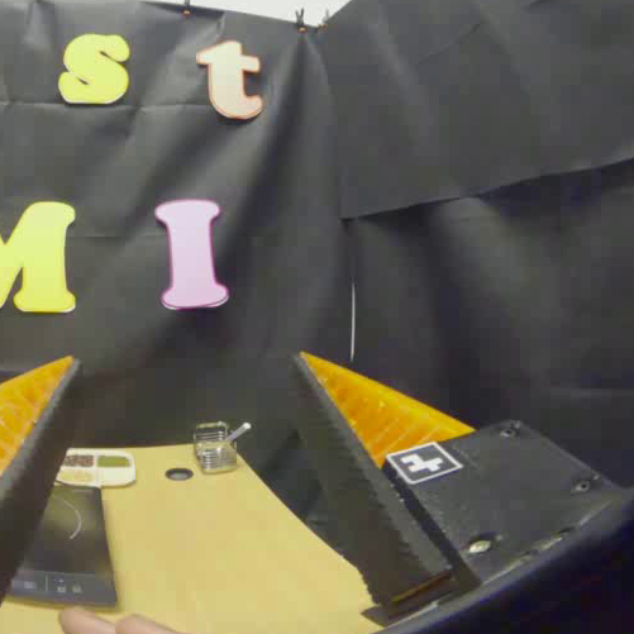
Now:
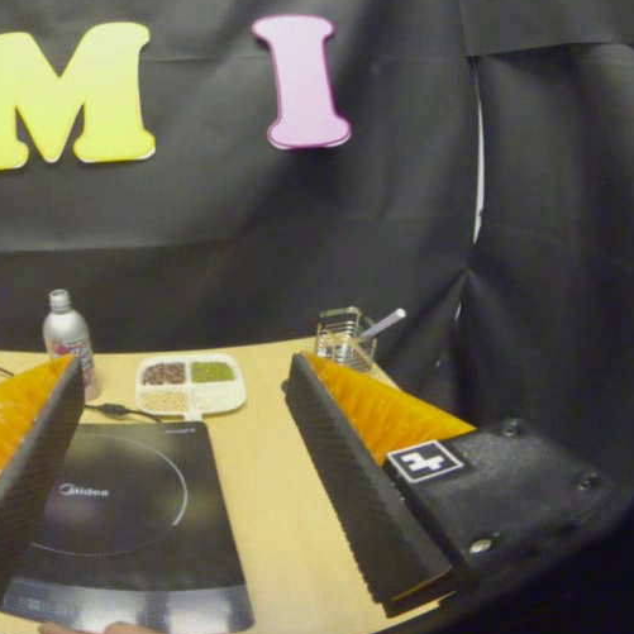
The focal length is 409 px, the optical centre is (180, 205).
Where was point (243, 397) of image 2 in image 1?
[133, 478]
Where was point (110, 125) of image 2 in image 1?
[42, 286]
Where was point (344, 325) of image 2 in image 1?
[216, 435]
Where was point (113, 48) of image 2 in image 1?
[46, 225]
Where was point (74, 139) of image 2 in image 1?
[14, 293]
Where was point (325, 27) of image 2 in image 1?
[214, 209]
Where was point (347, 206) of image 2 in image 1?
[228, 349]
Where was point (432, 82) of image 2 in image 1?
[305, 244]
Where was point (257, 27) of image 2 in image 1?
[158, 211]
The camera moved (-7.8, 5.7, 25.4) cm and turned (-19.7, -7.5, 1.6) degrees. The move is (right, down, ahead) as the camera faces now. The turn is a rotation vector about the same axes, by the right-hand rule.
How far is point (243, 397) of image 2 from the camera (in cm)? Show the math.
Match in image 1: (133, 478)
Lens distortion: too large to triangulate
Depth by eye ~ 52.2 cm
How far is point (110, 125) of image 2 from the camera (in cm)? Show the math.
Match in image 1: (42, 286)
Lens distortion: too large to triangulate
Depth by eye ~ 76.6 cm
